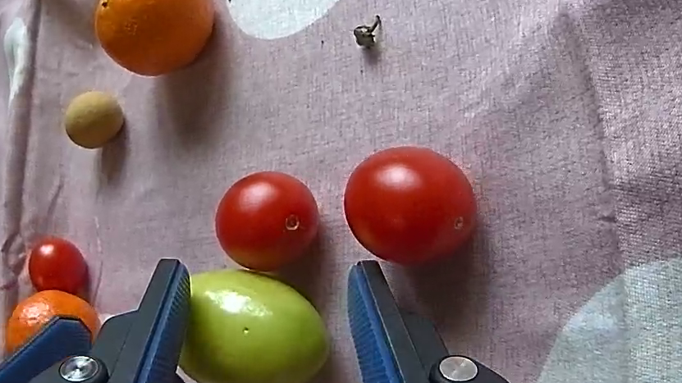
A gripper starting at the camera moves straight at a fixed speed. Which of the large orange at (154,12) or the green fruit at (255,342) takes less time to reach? the green fruit
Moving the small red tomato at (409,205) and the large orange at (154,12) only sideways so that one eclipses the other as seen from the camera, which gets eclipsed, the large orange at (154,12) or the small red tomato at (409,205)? the large orange
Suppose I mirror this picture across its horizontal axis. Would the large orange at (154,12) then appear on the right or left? left
